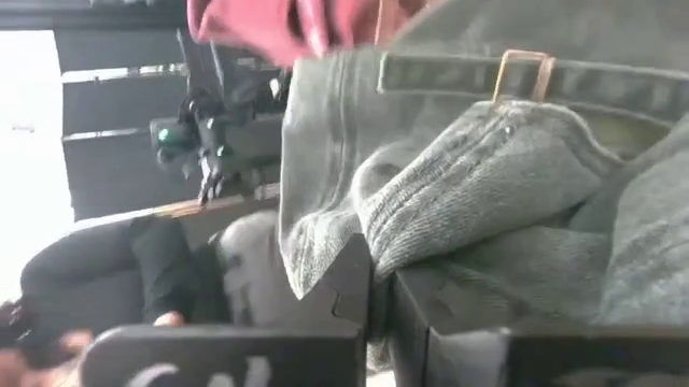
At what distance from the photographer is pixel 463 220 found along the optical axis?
9.0cm

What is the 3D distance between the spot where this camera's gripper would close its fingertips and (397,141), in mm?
52

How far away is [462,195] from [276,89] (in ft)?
2.265

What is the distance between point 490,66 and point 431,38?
2.7cm

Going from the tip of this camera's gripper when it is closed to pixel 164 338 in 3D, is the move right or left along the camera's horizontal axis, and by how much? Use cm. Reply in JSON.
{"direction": "left", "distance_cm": 2.8}

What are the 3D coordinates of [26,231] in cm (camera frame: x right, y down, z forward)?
(-164.8, 19.7, 179.1)

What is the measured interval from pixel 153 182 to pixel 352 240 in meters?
2.284

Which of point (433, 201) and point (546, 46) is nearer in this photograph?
point (433, 201)

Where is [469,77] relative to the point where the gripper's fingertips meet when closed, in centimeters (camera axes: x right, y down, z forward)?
(4.0, -6.5, 3.0)

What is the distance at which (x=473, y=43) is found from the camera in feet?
0.469

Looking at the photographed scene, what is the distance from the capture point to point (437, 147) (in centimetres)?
10.1

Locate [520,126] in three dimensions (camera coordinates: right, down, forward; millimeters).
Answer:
(51, -19, 99)

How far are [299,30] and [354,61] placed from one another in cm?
8.4

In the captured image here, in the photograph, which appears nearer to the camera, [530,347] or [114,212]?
[530,347]

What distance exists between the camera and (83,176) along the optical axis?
6.438 ft

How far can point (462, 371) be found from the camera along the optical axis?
0.050 m

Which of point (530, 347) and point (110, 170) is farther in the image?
point (110, 170)

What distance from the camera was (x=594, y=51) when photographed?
0.140m

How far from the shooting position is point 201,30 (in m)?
0.210

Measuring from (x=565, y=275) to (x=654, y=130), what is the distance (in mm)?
79

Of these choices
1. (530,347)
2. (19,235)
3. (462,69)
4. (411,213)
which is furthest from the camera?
(19,235)

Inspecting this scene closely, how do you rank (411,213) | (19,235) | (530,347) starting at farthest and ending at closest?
(19,235) → (411,213) → (530,347)

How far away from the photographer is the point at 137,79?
228.2 cm

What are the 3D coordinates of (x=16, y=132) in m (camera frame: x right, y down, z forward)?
(-1.843, -0.345, 1.945)

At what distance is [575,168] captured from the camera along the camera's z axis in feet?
0.334

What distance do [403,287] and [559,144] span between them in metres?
0.066

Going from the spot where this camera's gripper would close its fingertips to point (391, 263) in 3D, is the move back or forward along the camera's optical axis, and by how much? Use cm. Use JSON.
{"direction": "back", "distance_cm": 2.3}
